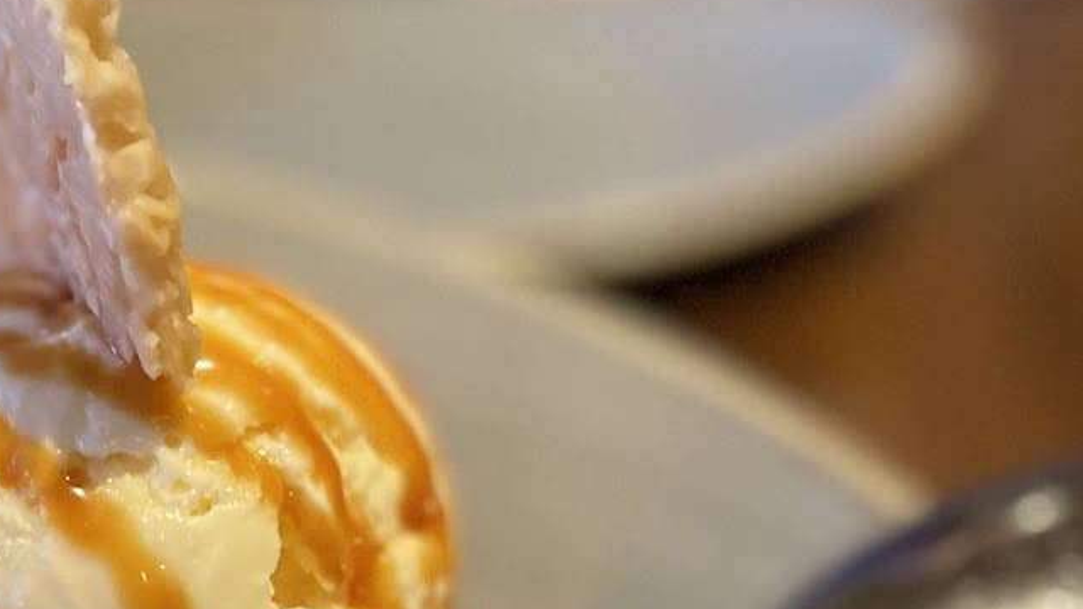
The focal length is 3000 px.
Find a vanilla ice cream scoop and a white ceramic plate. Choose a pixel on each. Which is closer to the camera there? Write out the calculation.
Vanilla ice cream scoop: pixel (126, 562), depth ≈ 26.3 cm
White ceramic plate: pixel (544, 102), depth ≈ 48.7 cm
Compare the depths: 26.3 < 48.7
Answer: vanilla ice cream scoop
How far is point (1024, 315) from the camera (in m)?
0.437
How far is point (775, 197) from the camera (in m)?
0.436
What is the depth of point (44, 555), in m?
0.265
